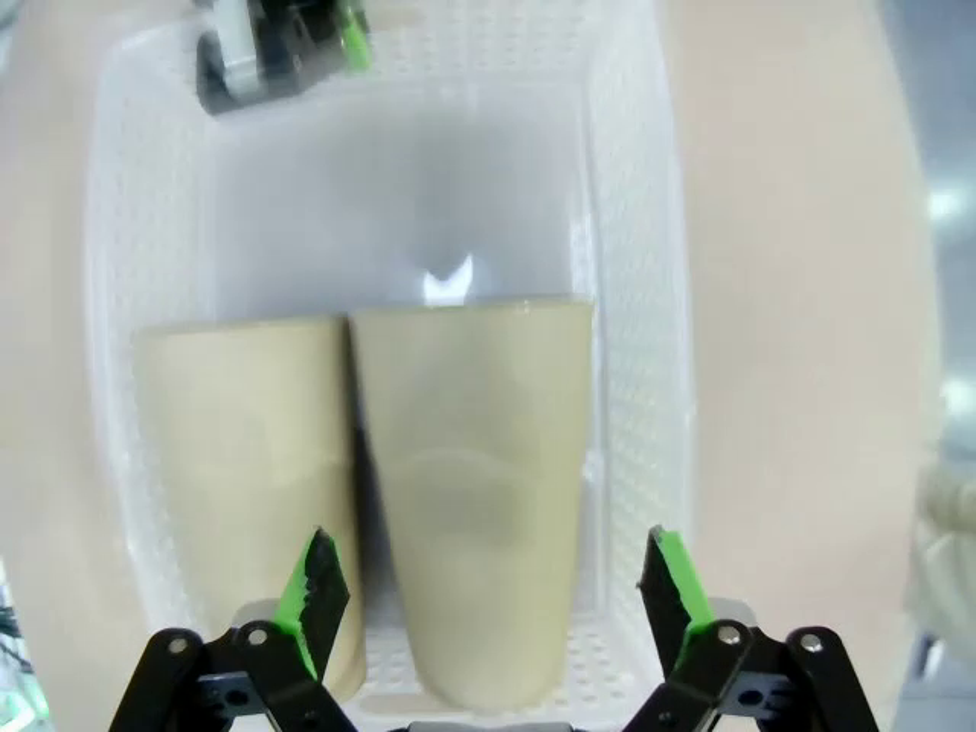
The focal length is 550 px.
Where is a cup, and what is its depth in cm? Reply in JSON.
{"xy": [476, 392], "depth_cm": 16.3}
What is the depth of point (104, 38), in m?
0.238
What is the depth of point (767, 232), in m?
0.266
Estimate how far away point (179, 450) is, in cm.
16.7
